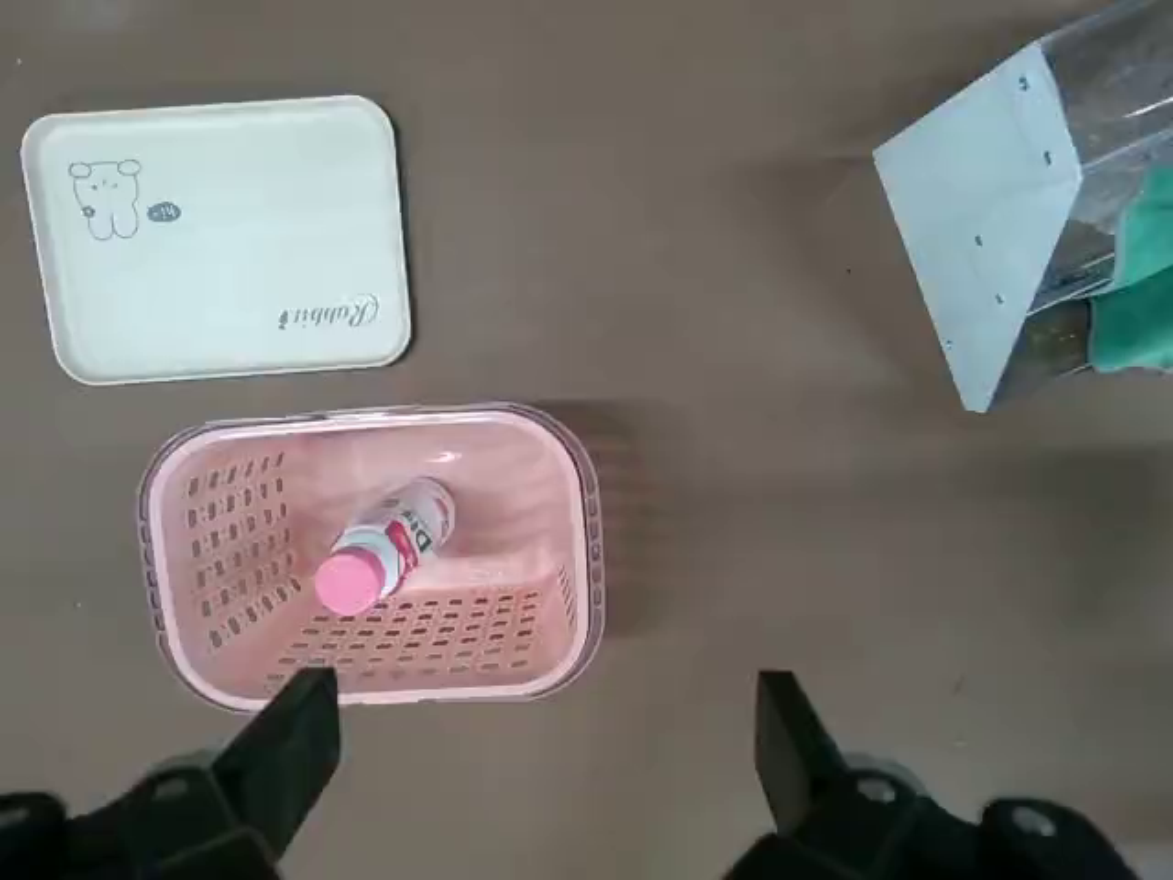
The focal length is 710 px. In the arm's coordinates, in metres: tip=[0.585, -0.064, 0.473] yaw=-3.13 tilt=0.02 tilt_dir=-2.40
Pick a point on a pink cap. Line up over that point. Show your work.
Pink cap: pixel (349, 582)
Spot straight below the gripper: (577, 477)
Error right in the picture ≈ -0.139 m
Error up in the picture ≈ -0.059 m
Picture right, in the arm's axes = (cos(yaw), sin(yaw)) = (cos(-3.13), sin(-3.13)) = (-1.000, -0.012)
Picture up, in the arm's axes = (-sin(yaw), cos(yaw)) = (0.012, -1.000)
Move = error right × picture right + error up × picture up = -0.139 × (-1.000, -0.012) + (-0.059) × (0.012, -1.000) = (0.138, 0.061) m
Target = tip + move = (0.585, -0.064) + (0.138, 0.061) = (0.723, -0.003) m
Length of the move = √(0.138² + 0.061²) = 0.151 m
Lined up to begin with (within 0.02 m)? 0.151 ≥ 0.02, so no
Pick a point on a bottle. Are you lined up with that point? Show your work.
Bottle: pixel (400, 530)
Spot straight below the gripper: (577, 477)
Error right in the picture ≈ -0.121 m
Error up in the picture ≈ -0.041 m
Picture right, in the arm's axes = (cos(yaw), sin(yaw)) = (cos(-3.13), sin(-3.13)) = (-1.000, -0.012)
Picture up, in the arm's axes = (-sin(yaw), cos(yaw)) = (0.012, -1.000)
Move = error right × picture right + error up × picture up = -0.121 × (-1.000, -0.012) + (-0.041) × (0.012, -1.000) = (0.121, 0.042) m
Target = tip + move = (0.585, -0.064) + (0.121, 0.042) = (0.706, -0.022) m
Length of the move = √(0.121² + 0.042²) = 0.128 m
Lined up (within 0.02 m)? 0.128 ≥ 0.02, so no
